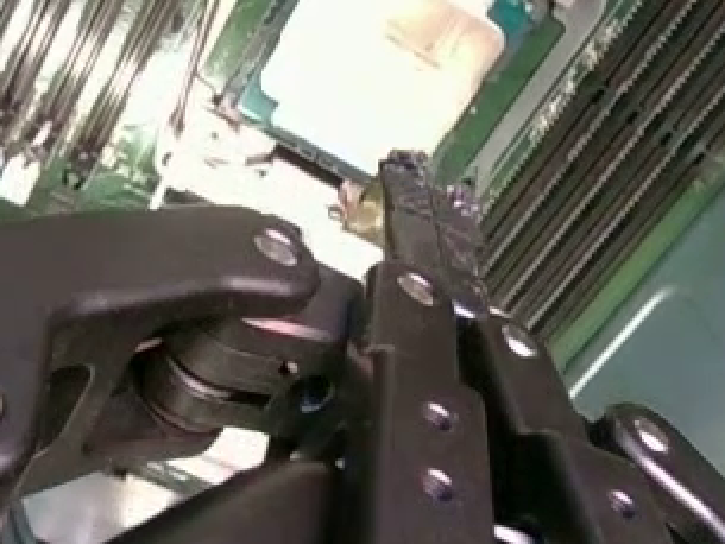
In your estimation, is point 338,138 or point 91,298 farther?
point 338,138

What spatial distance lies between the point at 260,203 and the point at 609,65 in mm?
86

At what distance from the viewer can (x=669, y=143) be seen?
22.4 cm

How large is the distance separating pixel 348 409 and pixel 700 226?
165 millimetres

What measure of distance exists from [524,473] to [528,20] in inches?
5.11

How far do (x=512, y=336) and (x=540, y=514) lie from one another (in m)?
0.037

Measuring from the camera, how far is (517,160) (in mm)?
227

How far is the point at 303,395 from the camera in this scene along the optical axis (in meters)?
0.115

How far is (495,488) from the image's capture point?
107 millimetres

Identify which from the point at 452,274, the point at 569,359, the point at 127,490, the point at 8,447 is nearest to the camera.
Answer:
the point at 8,447

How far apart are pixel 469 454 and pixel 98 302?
0.038 metres

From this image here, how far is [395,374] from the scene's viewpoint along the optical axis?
0.320 feet

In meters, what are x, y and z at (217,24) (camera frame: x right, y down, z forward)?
(-0.032, -0.054, 0.205)

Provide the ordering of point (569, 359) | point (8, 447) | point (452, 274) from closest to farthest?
point (8, 447) → point (452, 274) → point (569, 359)

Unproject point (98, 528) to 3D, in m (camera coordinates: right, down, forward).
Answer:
(-0.084, 0.082, 0.296)

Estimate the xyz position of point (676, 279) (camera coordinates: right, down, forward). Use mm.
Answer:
(78, 2, 236)

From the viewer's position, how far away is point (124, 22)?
204 millimetres

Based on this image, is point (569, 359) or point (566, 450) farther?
point (569, 359)

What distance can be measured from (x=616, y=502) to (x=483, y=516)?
0.066 feet

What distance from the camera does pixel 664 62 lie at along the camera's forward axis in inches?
8.46

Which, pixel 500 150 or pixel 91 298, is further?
pixel 500 150

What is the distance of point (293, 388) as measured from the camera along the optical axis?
0.114m

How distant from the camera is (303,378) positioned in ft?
0.375
